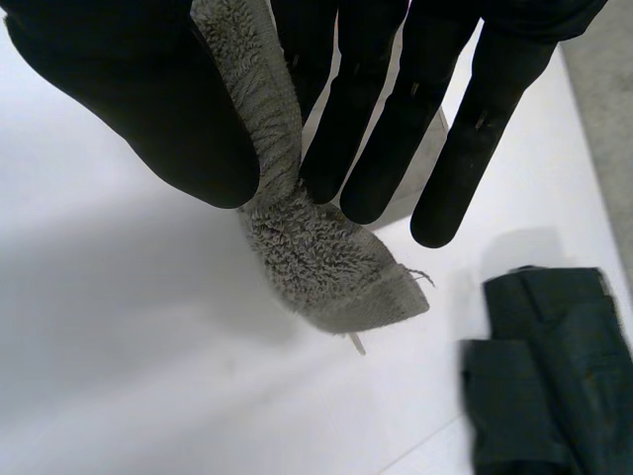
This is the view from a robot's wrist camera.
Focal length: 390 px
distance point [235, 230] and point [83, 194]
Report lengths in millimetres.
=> 91
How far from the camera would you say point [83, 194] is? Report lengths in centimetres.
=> 21.9
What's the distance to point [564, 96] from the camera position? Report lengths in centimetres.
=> 59.9
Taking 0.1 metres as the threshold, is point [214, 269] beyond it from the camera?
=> yes
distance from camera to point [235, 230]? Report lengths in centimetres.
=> 26.1
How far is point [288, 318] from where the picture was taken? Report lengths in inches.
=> 10.8
